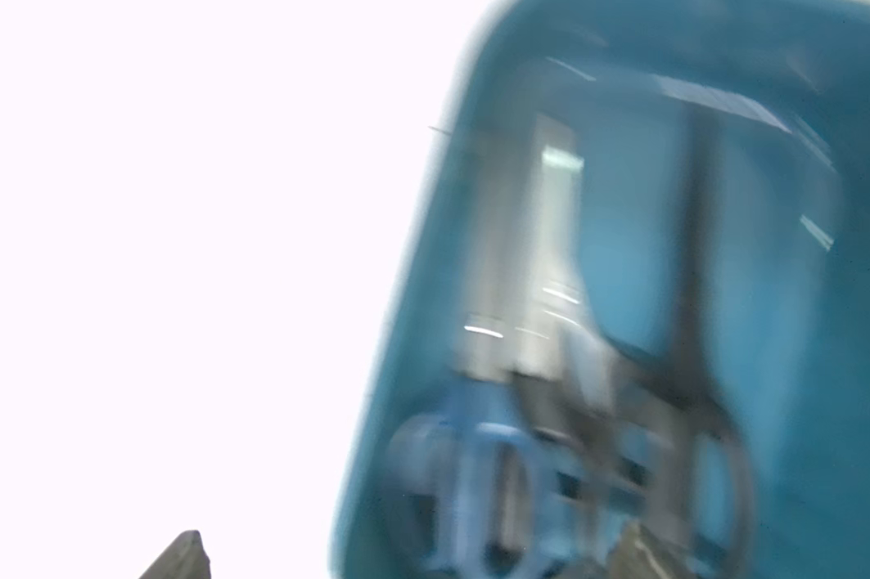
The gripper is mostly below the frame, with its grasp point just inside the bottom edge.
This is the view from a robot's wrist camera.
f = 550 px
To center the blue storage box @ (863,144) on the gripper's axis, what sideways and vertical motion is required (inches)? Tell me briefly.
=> It's 6.6 inches to the right and 1.1 inches up.
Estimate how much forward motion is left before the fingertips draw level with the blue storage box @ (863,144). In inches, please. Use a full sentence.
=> The fingertips would draw even with the blue storage box @ (863,144) after a forward move of 5.3 inches.
